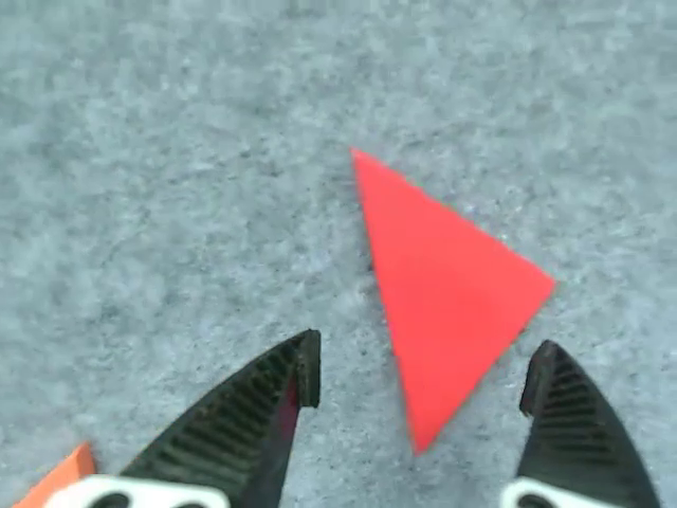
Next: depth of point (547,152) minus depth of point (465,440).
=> around -1.0 in
